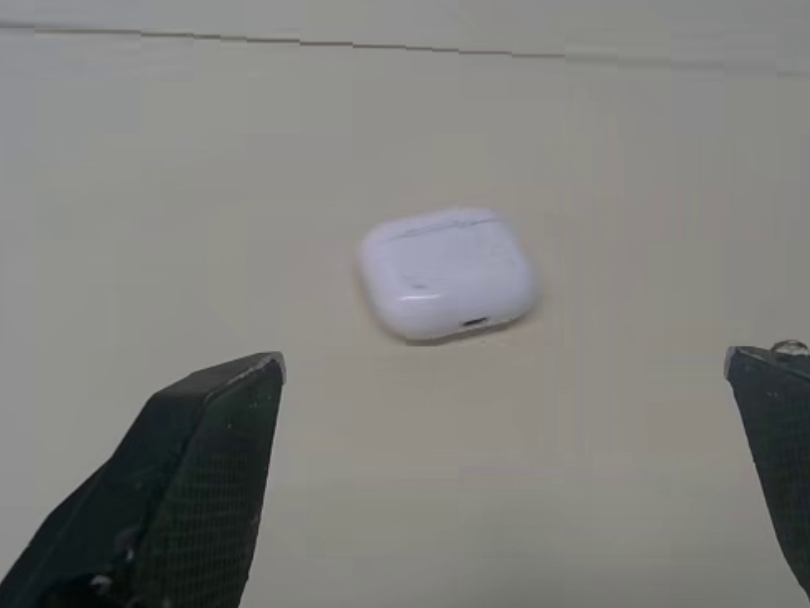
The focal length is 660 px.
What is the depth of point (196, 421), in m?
0.070
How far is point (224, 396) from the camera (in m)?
0.078
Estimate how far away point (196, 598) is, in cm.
6.7
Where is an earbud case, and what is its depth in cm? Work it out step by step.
Pixel: (446, 274)
Endpoints: (366, 292), (524, 254)
Apparent span = sqrt((524 - 366)**2 + (292 - 254)**2) = 163 px
True span ~ 5.3 cm
Depth = focal length * true span / apparent span = 660 * 5.3 / 163 = 21.5 cm
